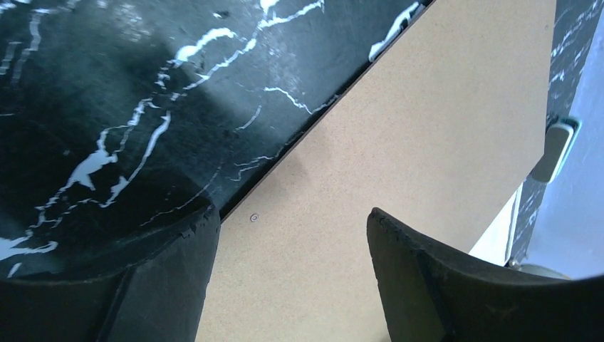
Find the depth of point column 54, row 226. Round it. 4 inches
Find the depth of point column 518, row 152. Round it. 15 inches
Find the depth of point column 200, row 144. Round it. 5 inches
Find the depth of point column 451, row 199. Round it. 12 inches
